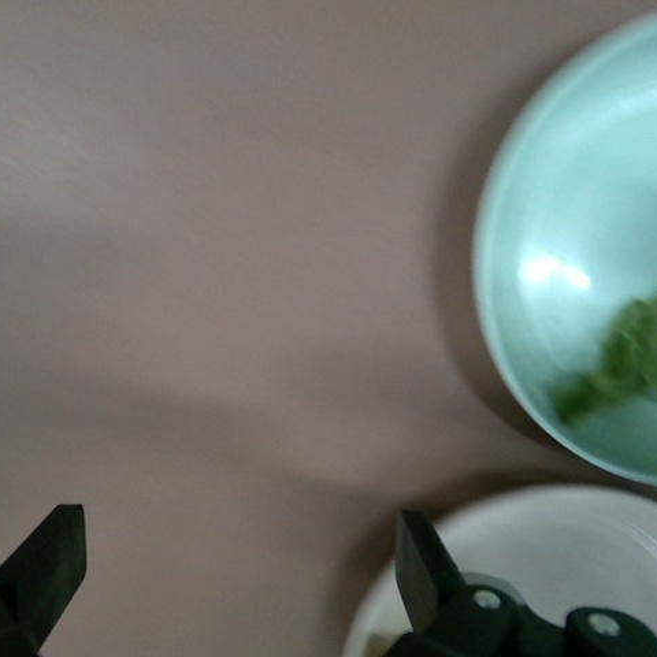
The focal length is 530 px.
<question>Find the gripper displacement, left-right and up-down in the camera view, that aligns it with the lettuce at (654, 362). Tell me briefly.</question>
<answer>Roughly 0.186 m right and 0.042 m up.</answer>
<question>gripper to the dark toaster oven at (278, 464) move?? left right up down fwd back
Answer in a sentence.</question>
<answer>I can't find the dark toaster oven in this picture.</answer>
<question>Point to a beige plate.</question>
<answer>(572, 576)</answer>
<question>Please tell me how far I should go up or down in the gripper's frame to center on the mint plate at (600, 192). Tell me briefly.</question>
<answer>Approximately 0.120 m up.</answer>
